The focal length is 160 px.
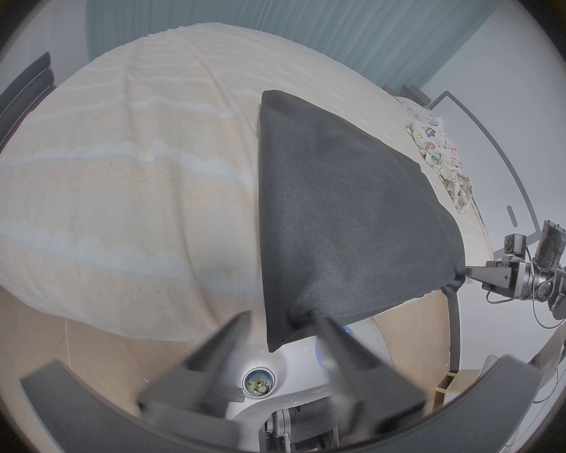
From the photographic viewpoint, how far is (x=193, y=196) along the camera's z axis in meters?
0.09

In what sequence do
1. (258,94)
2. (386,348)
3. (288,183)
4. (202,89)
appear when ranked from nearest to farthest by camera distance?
(288,183) → (202,89) → (258,94) → (386,348)

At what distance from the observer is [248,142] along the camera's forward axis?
5.08 inches

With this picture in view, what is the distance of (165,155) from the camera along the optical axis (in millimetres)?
96

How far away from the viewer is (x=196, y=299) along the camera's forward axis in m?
0.08

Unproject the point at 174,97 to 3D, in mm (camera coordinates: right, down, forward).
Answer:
(-113, -137, 123)

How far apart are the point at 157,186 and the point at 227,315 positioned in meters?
0.09

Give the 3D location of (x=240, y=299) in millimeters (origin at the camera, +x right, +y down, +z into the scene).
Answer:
(-25, 43, 89)

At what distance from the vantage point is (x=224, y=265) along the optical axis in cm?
8.9

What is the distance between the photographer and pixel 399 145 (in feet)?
1.08

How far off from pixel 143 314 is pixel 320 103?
34.1 centimetres

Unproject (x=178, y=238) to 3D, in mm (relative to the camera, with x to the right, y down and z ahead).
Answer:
(-60, 7, 82)

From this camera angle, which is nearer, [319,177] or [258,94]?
[319,177]

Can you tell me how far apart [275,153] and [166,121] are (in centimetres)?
10.2

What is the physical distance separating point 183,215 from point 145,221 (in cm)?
2.4

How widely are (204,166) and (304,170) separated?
7.5 cm

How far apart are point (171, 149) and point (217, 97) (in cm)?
9.5

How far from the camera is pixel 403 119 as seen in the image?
593 millimetres

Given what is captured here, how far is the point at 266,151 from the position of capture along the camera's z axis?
123mm

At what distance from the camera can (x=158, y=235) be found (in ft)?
0.26

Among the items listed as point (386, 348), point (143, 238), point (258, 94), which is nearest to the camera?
point (143, 238)

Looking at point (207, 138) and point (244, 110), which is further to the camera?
point (244, 110)

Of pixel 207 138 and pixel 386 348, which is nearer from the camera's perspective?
pixel 207 138
